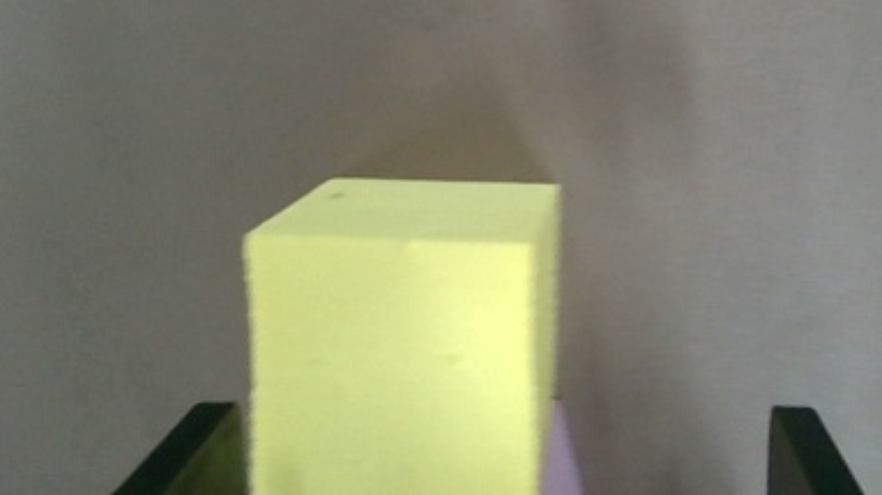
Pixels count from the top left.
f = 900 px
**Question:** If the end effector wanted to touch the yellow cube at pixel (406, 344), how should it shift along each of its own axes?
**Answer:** 2.3 centimetres to the left, 1.3 centimetres up, 2.5 centimetres forward

